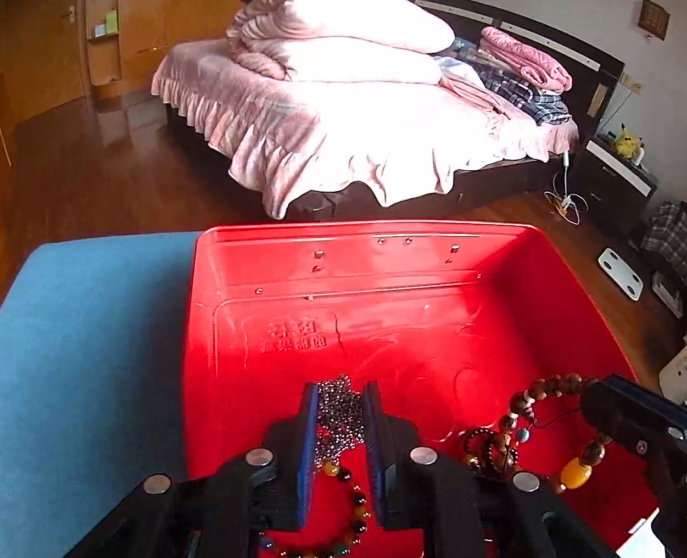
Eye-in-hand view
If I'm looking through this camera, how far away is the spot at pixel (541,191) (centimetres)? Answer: Maybe 170 centimetres.
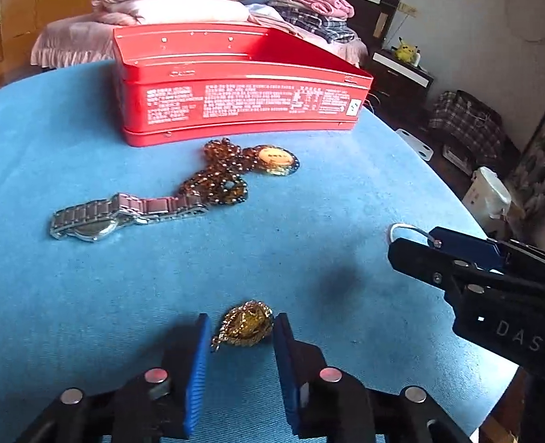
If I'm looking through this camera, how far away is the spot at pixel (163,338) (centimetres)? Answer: Maybe 11 centimetres.
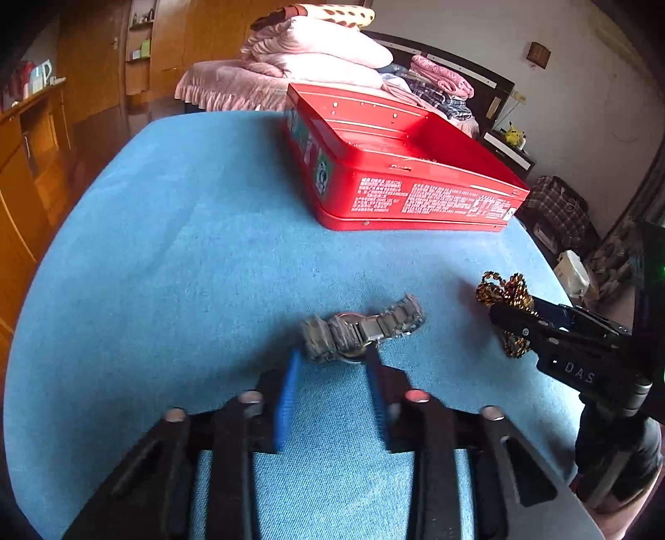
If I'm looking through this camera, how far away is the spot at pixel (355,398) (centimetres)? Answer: Maybe 12 centimetres.
